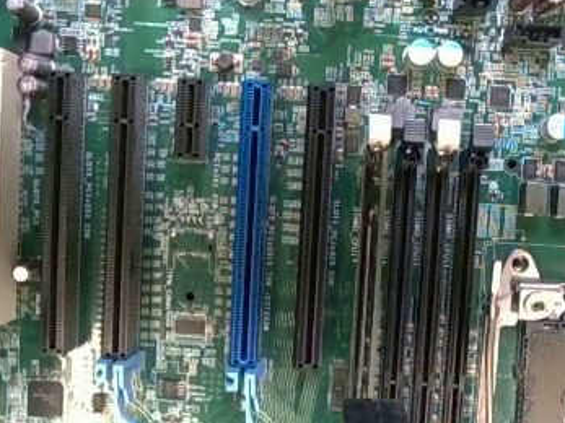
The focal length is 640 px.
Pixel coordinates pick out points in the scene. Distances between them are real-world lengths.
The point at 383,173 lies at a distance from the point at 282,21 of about 2.3 inches.
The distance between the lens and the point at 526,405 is 8.0 inches.
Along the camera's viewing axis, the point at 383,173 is 8.0 inches out.
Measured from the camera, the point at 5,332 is 8.4 inches away.
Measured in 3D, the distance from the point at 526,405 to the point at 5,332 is 6.8 inches.
